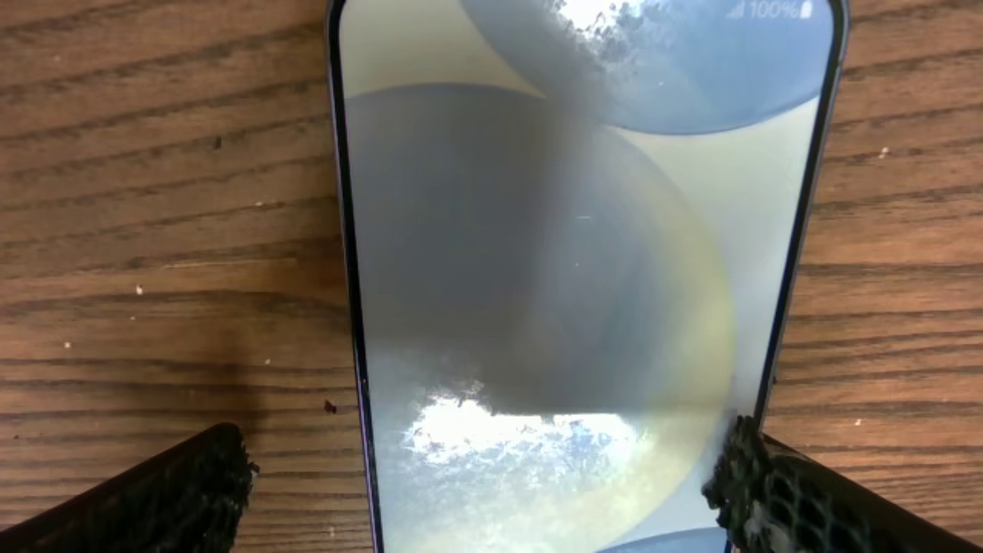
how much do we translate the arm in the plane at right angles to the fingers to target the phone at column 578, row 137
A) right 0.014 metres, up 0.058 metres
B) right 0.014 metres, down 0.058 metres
A

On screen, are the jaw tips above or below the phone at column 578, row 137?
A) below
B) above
A

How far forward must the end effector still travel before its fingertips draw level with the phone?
0.007 metres.

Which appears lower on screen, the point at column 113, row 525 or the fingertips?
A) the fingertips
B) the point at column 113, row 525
B

